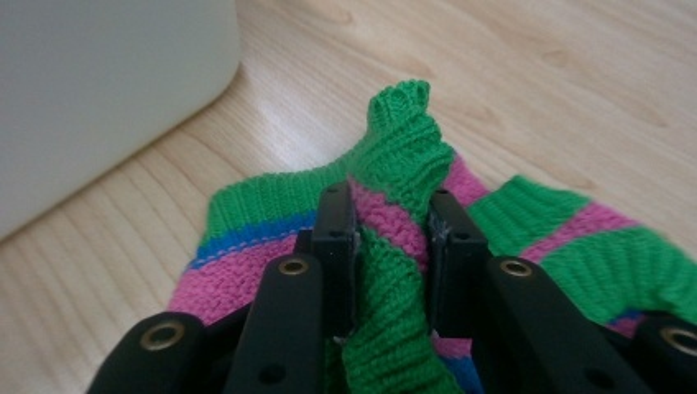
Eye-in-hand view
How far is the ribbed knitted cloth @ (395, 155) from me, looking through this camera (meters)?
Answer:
0.096 m.
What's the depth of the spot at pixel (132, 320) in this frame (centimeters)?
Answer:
11.0 cm.
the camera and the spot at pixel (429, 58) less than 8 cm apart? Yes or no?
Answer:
No.
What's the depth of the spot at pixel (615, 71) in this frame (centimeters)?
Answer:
18.3 cm.
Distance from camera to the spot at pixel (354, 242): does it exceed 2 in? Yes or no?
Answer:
Yes.
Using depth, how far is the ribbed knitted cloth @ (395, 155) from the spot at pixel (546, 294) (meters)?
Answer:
0.050 m.
